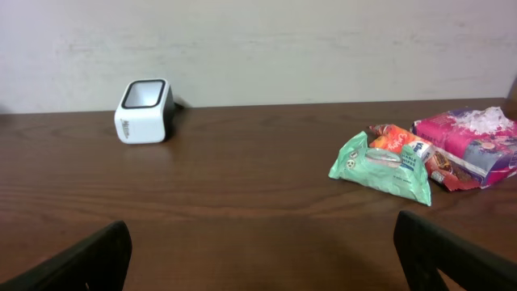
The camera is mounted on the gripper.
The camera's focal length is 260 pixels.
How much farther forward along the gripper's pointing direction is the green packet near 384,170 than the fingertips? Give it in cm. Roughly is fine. 22 cm
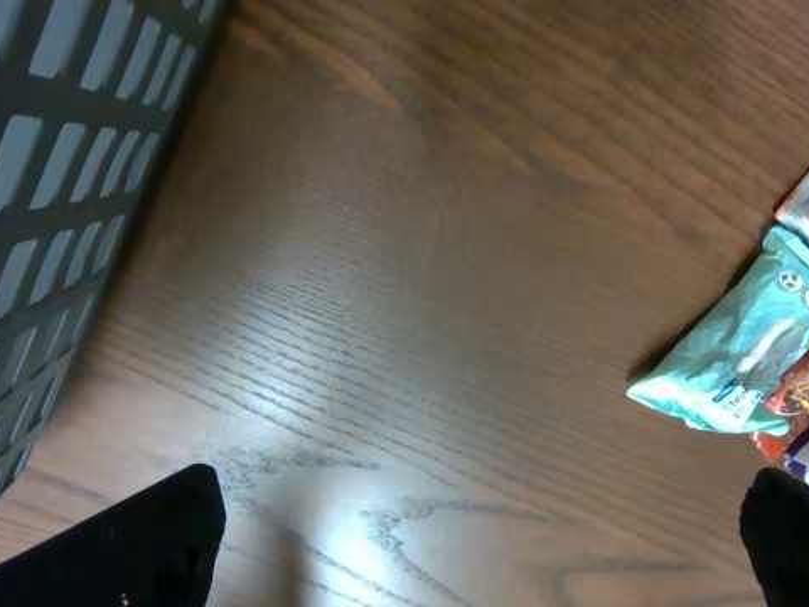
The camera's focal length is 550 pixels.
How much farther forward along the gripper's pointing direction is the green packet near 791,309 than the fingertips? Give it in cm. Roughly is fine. 18 cm
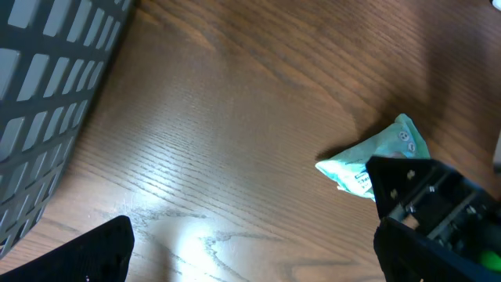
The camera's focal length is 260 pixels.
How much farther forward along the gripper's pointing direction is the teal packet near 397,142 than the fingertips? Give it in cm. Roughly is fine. 18 cm
